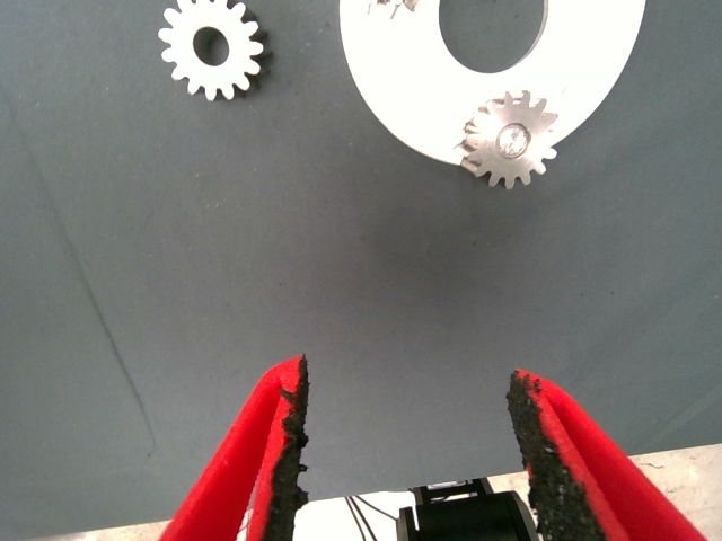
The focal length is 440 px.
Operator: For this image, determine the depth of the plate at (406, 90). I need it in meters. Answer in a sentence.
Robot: The plate at (406, 90) appears at a camera distance of 0.21 m.
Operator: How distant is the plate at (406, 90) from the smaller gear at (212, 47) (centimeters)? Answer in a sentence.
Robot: A string stretched from the smaller gear at (212, 47) to the plate at (406, 90) would measure 9 cm.
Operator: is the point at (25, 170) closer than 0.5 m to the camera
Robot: Yes
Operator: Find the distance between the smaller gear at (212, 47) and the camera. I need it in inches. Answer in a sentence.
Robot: Seen from the camera, the smaller gear at (212, 47) lies at a depth of 8 in.
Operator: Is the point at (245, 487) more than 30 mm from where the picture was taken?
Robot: Yes
